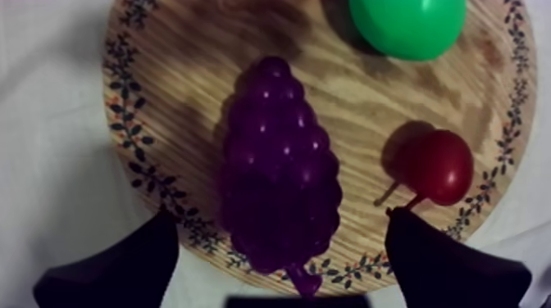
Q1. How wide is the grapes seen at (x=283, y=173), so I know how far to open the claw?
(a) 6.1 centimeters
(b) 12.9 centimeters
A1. (a) 6.1 centimeters

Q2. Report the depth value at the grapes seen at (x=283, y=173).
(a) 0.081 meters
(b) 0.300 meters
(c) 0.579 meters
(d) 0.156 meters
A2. (d) 0.156 meters

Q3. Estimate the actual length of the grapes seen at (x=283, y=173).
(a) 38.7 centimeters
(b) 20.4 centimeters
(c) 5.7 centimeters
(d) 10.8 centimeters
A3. (d) 10.8 centimeters

